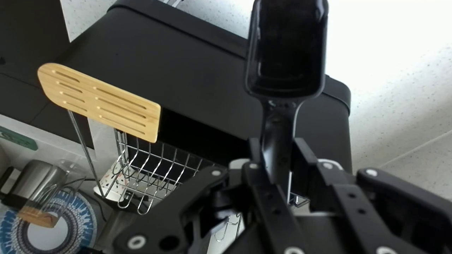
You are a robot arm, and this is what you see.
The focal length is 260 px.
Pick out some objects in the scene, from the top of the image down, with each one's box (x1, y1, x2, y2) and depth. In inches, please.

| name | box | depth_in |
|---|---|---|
| wooden bamboo board | [38, 63, 161, 143] | 8.9 |
| metal wire dish rack | [68, 110, 309, 242] | 23.3 |
| green object | [0, 126, 38, 151] | 33.3 |
| white speckled cup | [93, 162, 128, 202] | 23.3 |
| blue patterned plate | [0, 192, 97, 254] | 41.3 |

